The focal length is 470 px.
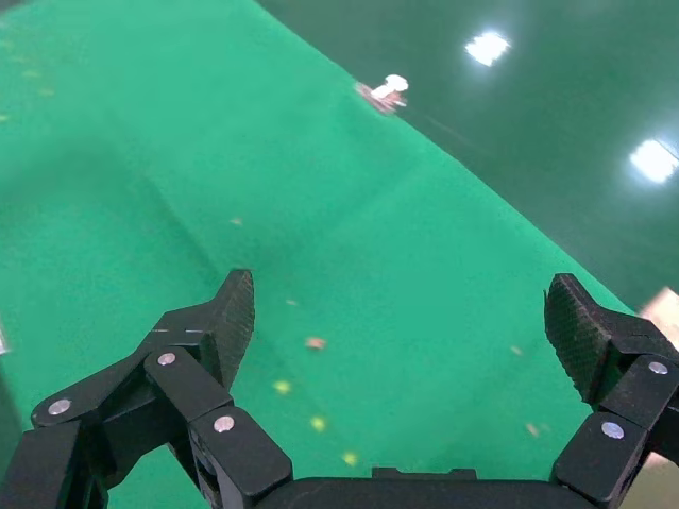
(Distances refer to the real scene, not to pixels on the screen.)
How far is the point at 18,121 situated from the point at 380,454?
0.723 m

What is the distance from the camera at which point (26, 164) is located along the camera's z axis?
27.36 inches

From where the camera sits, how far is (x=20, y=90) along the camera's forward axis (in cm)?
77.2

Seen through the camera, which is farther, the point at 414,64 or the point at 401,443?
the point at 414,64

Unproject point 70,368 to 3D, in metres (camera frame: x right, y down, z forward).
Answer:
(-0.301, 0.128, 0.539)

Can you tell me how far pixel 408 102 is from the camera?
62.4cm

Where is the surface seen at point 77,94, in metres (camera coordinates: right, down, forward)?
(-0.405, -0.248, 0.746)

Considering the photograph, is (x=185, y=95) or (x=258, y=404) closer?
(x=258, y=404)

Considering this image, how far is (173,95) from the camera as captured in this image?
709mm

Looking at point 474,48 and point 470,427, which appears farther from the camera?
point 474,48

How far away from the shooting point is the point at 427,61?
650mm

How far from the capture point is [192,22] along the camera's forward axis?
2.549 feet

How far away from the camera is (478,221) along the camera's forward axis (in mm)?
526

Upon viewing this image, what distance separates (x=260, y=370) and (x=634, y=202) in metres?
0.455

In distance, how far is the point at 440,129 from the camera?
594 millimetres

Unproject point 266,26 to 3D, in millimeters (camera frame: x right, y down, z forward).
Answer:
(-115, -361, 743)

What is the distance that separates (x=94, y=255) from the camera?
603mm

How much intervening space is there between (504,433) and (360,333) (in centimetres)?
17.2

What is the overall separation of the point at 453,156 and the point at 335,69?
0.762ft

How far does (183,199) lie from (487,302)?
1.320 ft

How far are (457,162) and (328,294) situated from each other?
0.751 feet
